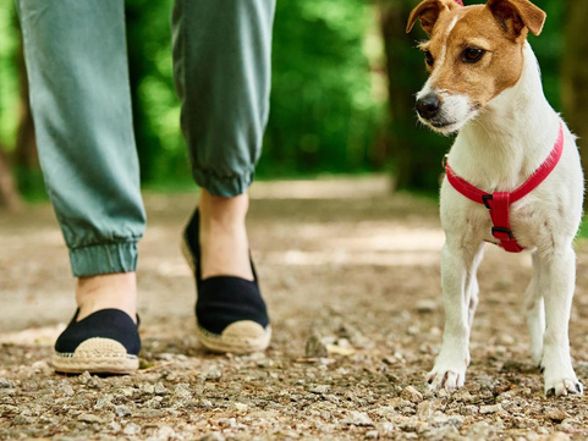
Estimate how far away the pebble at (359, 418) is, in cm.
212.9
